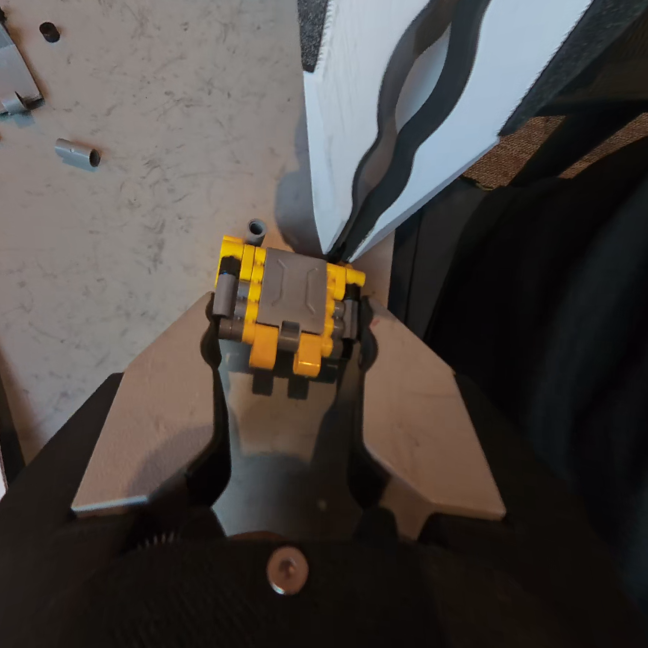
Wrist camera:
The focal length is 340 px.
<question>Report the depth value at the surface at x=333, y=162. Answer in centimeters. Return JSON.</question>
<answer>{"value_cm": 11.2}</answer>
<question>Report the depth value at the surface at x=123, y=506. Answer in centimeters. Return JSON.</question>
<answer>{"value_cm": 5.8}</answer>
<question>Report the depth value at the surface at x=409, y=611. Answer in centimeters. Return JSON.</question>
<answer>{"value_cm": 4.7}</answer>
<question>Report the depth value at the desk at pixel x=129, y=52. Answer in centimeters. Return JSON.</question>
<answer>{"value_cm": 16.5}</answer>
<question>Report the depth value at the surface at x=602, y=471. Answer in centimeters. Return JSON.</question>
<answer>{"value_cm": 15.3}</answer>
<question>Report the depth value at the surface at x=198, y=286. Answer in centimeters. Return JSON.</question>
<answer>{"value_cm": 15.2}</answer>
